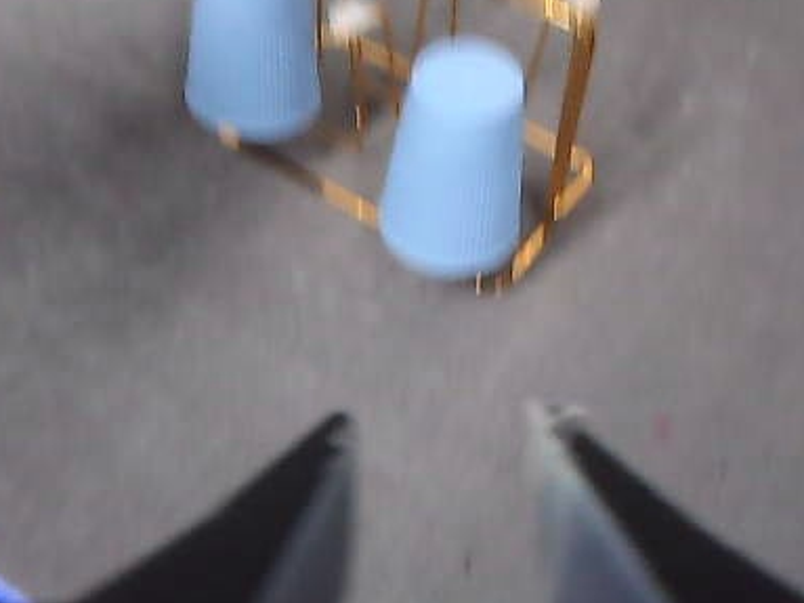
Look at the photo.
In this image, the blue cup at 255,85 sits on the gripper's left.
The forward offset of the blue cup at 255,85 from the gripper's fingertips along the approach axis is 16 in.
